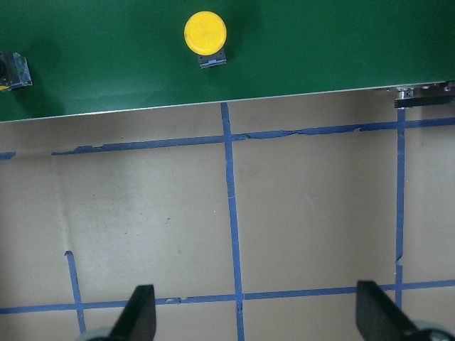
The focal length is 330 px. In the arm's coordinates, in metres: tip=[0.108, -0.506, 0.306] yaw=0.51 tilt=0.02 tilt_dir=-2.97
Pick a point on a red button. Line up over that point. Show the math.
Red button: at (13, 71)
Where the gripper would land: (242, 188)
Offset right in the image ~ -0.255 m
Offset up in the image ~ 0.152 m
Image right, in the arm's axes = (cos(yaw), sin(yaw)) = (cos(0.51), sin(0.51)) = (0.873, 0.488)
Image up, in the arm's axes = (-sin(yaw), cos(yaw)) = (-0.488, 0.873)
Move = offset right * image right + offset up * image up = -0.255 * (0.873, 0.488) + 0.152 * (-0.488, 0.873) = (-0.297, 0.008) m
Target = tip + move = (0.108, -0.506) + (-0.297, 0.008) = (-0.189, -0.498) m
Length of the move = sqrt((-0.297)**2 + 0.008**2) = 0.297 m
Already lined up (within 0.02 m)? 0.297 >= 0.02, so no
